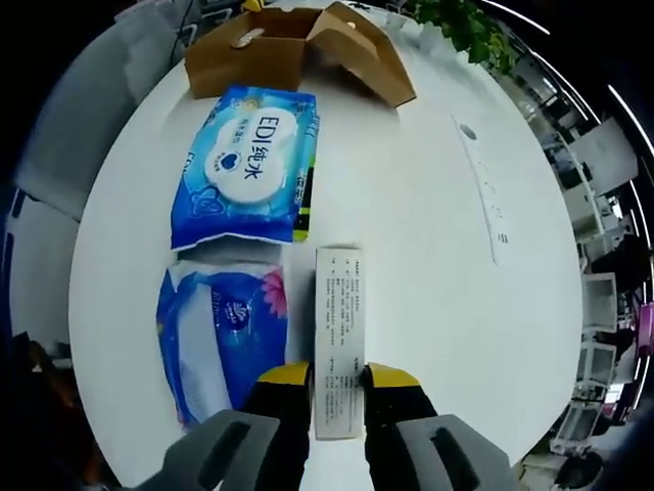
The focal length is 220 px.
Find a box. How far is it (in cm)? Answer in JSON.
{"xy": [339, 362], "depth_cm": 11.2}
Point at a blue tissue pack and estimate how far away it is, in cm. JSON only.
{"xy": [250, 158], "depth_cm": 15.1}
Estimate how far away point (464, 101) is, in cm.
33.8
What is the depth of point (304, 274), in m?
0.177
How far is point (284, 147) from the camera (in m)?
0.158
